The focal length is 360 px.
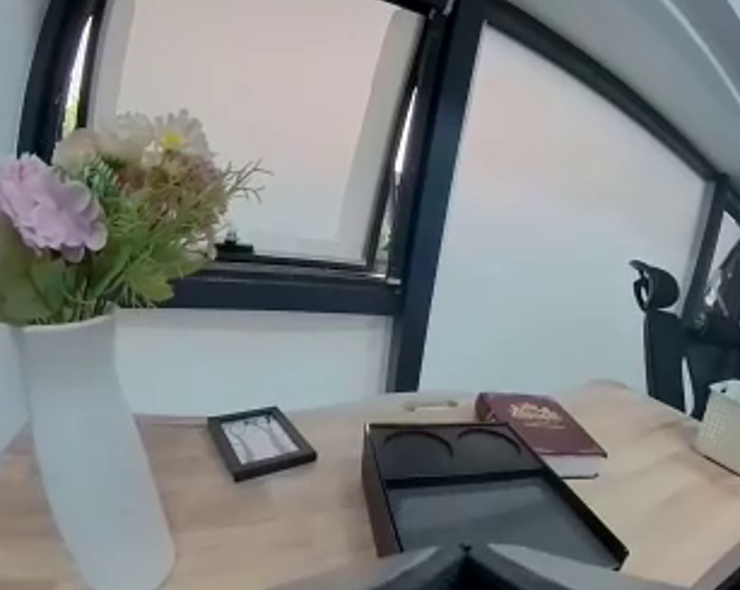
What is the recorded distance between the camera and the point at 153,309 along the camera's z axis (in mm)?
844

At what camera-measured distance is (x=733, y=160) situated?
1.236 meters

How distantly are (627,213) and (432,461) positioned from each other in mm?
1462

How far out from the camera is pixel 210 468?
437 millimetres

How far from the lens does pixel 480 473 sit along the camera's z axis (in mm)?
345

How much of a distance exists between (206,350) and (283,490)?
0.589 m

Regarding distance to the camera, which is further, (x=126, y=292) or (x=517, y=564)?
(x=126, y=292)

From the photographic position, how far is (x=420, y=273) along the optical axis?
959 millimetres

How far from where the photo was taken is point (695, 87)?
36.59 inches

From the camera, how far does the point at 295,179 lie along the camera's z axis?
104.1 centimetres

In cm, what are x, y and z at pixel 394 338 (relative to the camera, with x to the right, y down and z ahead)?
(6.5, 12.0, 101.8)

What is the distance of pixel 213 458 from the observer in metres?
0.456

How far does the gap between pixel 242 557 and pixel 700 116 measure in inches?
75.61

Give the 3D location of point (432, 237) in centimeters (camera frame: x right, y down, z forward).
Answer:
(15.8, -15.3, 95.1)

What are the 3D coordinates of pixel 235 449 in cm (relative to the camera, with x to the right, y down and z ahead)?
(-19.0, 20.0, 46.9)

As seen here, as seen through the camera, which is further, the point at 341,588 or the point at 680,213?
the point at 680,213

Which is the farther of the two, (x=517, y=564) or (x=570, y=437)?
(x=570, y=437)

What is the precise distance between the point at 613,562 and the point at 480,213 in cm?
99.9

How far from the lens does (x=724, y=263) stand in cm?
173.7

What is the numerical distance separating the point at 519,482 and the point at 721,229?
95.82 inches

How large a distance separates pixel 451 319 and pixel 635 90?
116.2 cm

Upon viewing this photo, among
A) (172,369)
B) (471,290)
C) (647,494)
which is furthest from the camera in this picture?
(471,290)

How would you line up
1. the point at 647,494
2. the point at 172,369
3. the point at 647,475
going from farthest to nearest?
the point at 172,369, the point at 647,475, the point at 647,494
